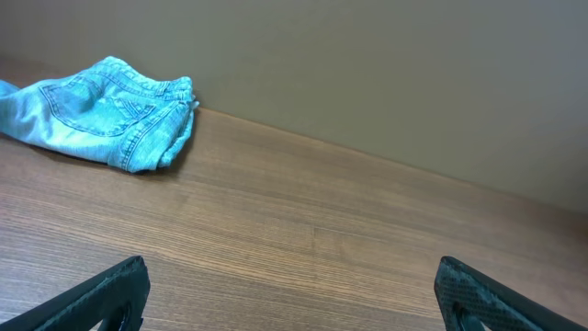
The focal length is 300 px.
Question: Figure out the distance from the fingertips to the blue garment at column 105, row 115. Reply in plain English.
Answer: Around 0.441 metres to the blue garment.

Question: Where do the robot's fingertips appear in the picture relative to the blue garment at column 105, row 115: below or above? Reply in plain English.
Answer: The robot's fingertips appear below the blue garment at column 105, row 115 in the picture.

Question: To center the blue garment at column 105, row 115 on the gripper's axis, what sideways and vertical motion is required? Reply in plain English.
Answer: Shift 0.273 metres to the left and 0.049 metres down.

